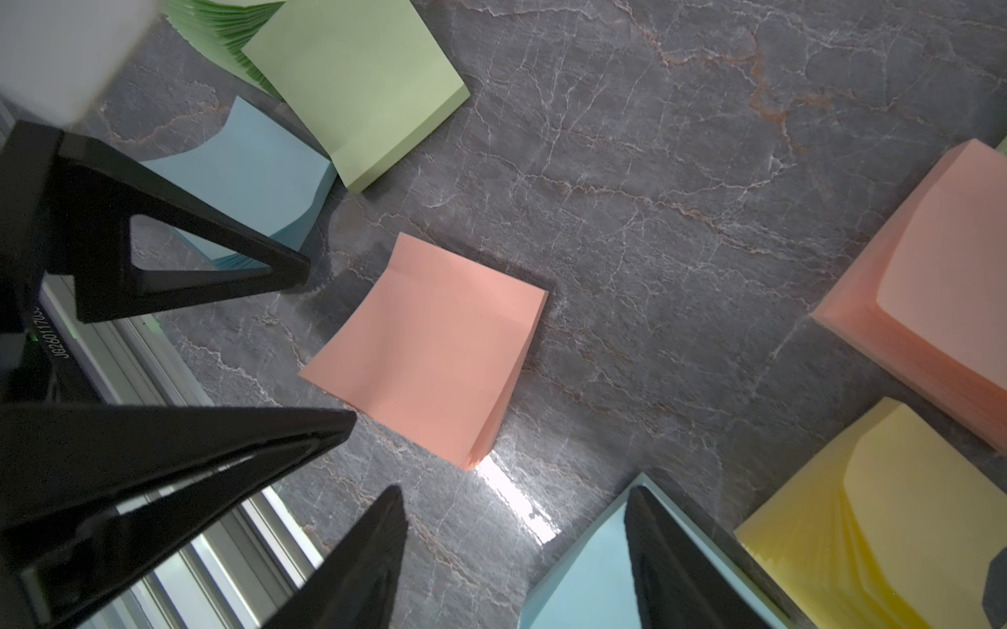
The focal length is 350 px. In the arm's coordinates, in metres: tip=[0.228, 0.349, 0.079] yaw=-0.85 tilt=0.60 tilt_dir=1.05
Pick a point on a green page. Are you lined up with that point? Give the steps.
Green page: at (354, 62)
Where the gripper would land if lowered straight down: (547, 440)
Offset right in the image ≈ -0.092 m
Offset up in the image ≈ 0.171 m
Image right, in the arm's axes = (cos(yaw), sin(yaw)) = (cos(-0.85), sin(-0.85)) = (0.660, -0.751)
Image up, in the arm's axes = (-sin(yaw), cos(yaw)) = (0.751, 0.660)
Move = offset right * image right + offset up * image up = -0.092 * (0.660, -0.751) + 0.171 * (0.751, 0.660) = (0.068, 0.182) m
New position = tip + move = (0.228, 0.349) + (0.068, 0.182) = (0.296, 0.531) m
Length of the move = sqrt(0.068^2 + 0.182^2) = 0.194 m
Lined up (within 0.02 m)? 0.194 >= 0.02, so no
